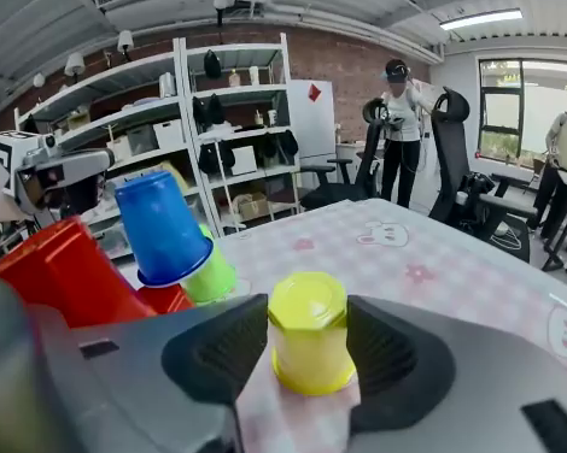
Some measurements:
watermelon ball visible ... No
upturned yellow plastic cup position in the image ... (311, 342)
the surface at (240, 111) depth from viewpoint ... 196 centimetres
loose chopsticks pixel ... No loose chopsticks in this image
